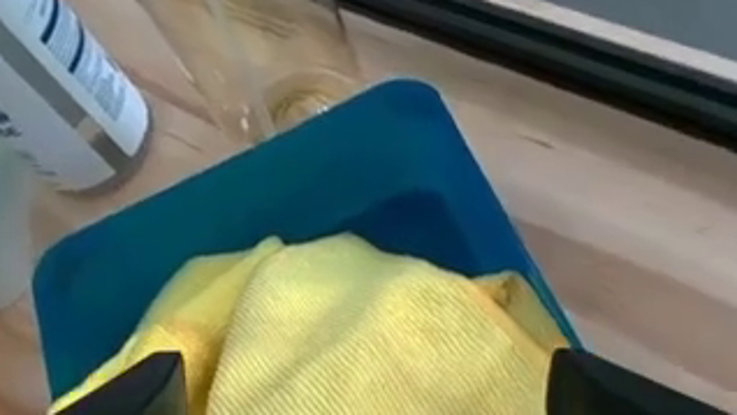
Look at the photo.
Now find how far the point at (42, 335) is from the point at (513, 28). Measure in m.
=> 0.26
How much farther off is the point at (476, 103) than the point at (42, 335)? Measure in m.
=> 0.09
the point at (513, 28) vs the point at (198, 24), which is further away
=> point at (513, 28)
